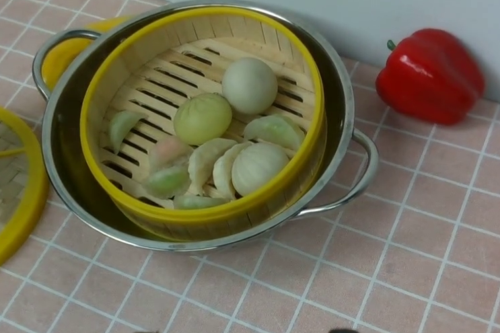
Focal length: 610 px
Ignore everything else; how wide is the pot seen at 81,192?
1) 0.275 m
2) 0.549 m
1) 0.275 m
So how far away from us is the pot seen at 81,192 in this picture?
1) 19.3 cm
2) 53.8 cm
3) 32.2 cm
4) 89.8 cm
2) 53.8 cm
